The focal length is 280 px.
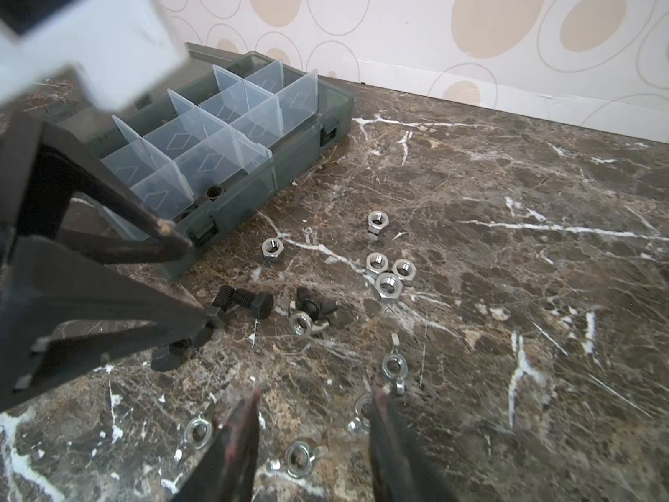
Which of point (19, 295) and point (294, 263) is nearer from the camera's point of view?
point (19, 295)

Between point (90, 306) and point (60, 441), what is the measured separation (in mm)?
198

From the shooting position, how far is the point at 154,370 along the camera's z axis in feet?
0.690

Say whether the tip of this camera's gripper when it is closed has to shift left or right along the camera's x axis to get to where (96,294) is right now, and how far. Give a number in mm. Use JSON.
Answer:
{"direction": "left", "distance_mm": 70}

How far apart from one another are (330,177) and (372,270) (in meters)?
0.134

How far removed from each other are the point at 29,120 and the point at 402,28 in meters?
0.484

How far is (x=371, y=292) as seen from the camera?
0.871 ft

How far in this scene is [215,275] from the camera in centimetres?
26.8

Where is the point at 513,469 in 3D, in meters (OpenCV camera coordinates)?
(0.119, 0.137, 0.200)

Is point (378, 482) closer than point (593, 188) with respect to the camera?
Yes

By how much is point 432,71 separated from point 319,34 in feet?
0.654

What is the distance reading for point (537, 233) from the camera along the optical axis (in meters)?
0.310

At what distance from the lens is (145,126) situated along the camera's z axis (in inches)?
13.42

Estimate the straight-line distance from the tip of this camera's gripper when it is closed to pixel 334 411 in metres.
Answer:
0.131

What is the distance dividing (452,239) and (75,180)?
30.1 centimetres

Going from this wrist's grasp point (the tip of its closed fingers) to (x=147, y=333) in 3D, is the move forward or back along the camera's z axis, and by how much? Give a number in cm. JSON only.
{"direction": "forward", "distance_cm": 2.6}

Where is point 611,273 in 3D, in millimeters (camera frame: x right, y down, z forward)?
(259, 20, 286)

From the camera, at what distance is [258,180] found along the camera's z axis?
0.927 feet

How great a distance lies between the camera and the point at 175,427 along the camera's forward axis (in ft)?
0.653

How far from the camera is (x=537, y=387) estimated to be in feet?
0.749

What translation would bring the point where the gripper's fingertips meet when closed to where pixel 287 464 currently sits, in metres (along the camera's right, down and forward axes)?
(-0.025, 0.083, 0.093)

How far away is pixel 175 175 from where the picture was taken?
0.889ft

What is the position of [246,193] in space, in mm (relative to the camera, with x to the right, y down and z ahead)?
(-89, -54, 276)

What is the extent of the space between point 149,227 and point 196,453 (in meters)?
0.154

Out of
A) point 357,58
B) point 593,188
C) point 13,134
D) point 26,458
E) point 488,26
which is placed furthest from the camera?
point 357,58

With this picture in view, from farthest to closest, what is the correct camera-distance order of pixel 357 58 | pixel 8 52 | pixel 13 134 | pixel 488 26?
pixel 357 58 > pixel 488 26 > pixel 13 134 > pixel 8 52

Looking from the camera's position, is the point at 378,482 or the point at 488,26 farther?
the point at 488,26
